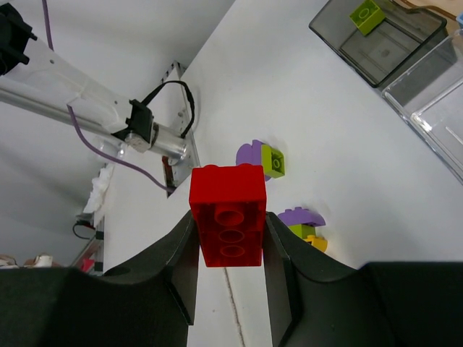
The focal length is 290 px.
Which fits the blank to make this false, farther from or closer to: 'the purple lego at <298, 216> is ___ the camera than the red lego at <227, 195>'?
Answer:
closer to
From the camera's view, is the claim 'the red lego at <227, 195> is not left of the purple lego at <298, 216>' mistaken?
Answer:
yes
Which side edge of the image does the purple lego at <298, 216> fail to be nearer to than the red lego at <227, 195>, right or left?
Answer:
left
